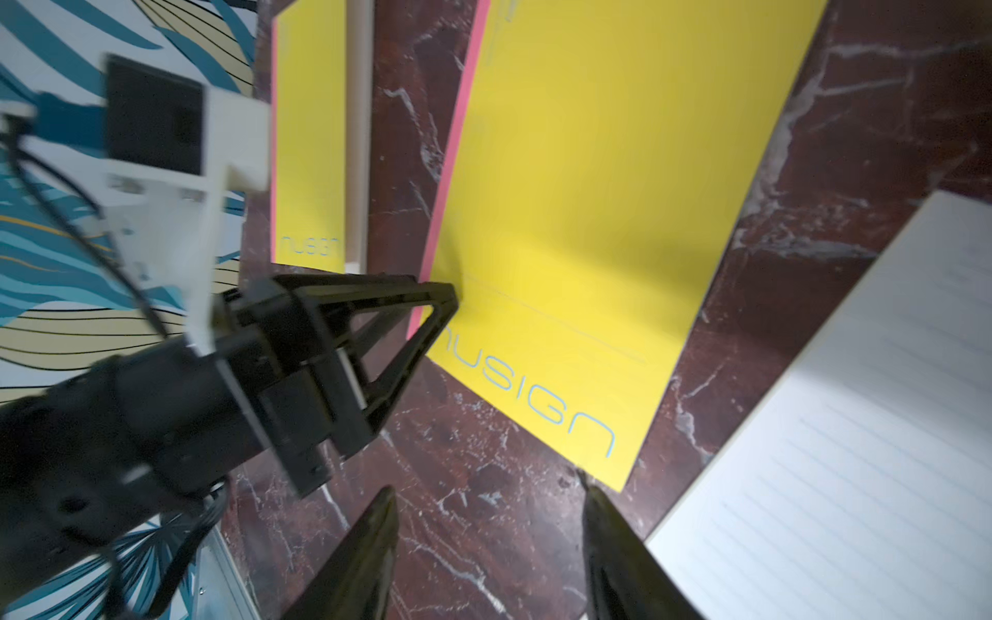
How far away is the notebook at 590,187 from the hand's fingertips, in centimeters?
Approximately 12.6 centimeters

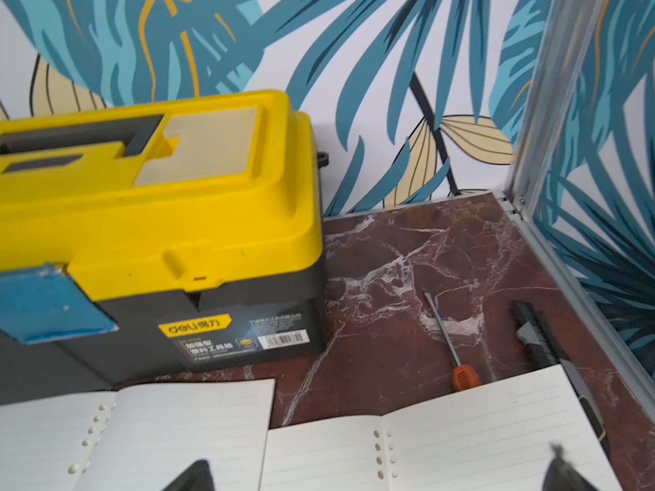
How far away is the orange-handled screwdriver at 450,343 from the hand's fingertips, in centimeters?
Approximately 23.5 centimeters

